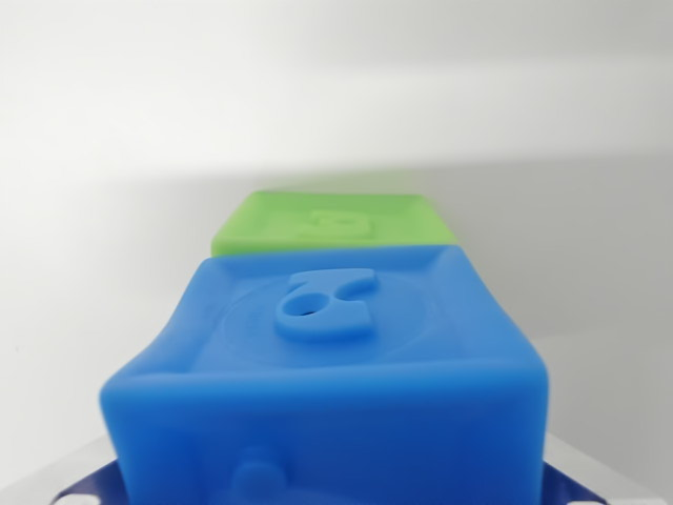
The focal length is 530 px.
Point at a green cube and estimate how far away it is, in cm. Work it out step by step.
Position in the image: (271, 221)
Opposite edges: (224, 224), (436, 213)
Size in pixels = √((436 − 224)² + (224 − 213)²) = 212 px
Physical size ≈ 5.8 cm
Depth = focal length × physical size / size in pixels = 530 × 5.8 / 212 = 14.5 cm
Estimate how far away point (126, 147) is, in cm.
15.7
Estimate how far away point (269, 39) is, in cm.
14.8
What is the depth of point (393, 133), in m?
0.156
